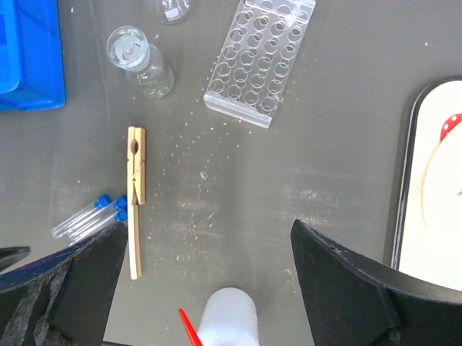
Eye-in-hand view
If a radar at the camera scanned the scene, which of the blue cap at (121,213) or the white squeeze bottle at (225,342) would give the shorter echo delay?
the white squeeze bottle
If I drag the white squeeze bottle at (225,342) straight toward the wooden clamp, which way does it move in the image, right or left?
left
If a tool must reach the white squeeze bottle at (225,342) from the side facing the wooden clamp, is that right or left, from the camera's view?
left
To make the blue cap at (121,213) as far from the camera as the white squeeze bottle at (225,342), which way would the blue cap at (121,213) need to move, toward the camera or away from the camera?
toward the camera
